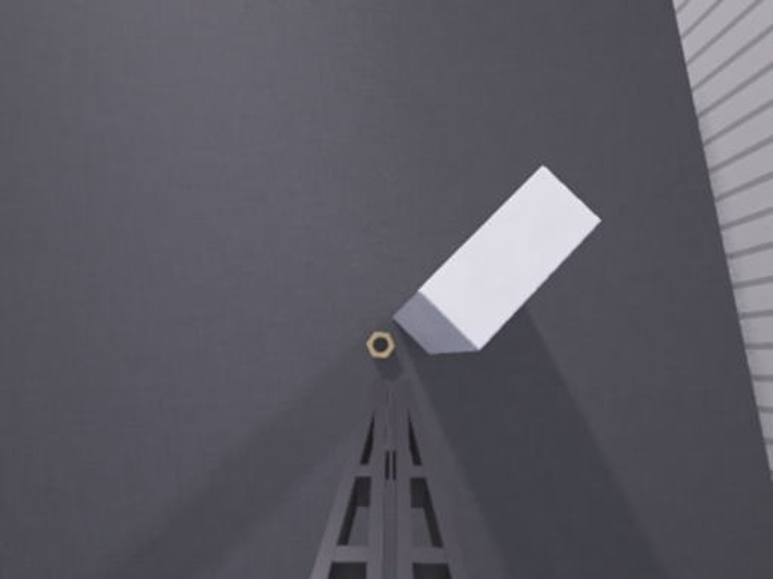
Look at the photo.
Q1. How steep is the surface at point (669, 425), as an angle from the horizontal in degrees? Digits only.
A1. 0

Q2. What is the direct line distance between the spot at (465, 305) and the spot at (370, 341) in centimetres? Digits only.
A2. 12.8

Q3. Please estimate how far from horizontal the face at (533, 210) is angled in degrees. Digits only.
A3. 0

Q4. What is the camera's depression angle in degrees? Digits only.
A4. 81

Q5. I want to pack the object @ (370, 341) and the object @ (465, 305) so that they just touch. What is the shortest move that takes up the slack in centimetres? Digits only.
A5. 1.0

